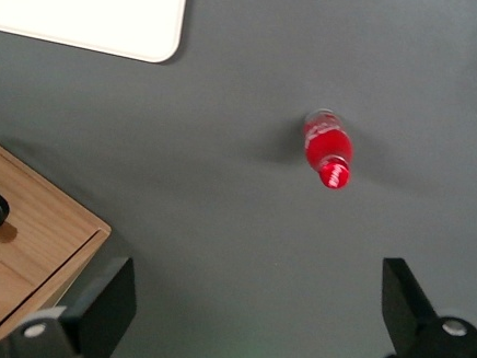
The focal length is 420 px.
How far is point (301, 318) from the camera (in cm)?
64.6
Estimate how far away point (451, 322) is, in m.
0.10
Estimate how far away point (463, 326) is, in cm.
9.3
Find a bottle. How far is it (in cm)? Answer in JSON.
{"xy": [326, 142], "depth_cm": 44.0}
